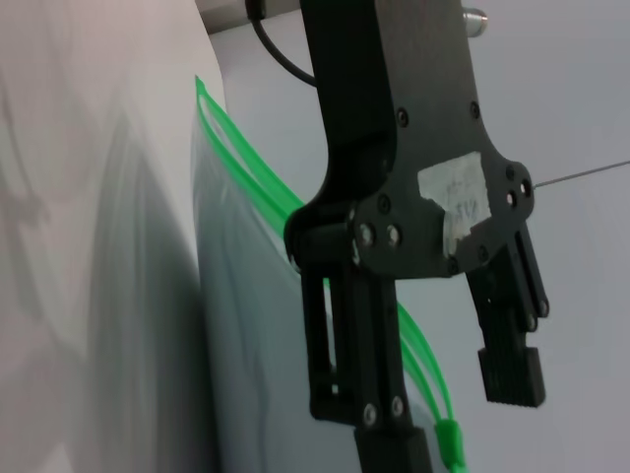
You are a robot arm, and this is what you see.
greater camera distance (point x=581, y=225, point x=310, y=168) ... point x=310, y=168
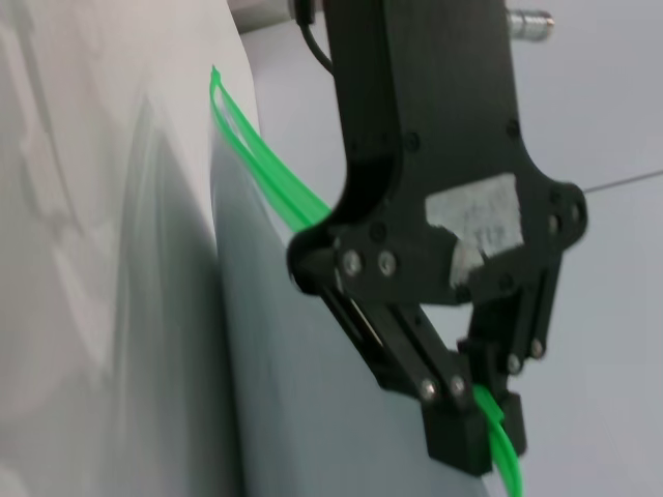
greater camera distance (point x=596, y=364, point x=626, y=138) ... point x=626, y=138
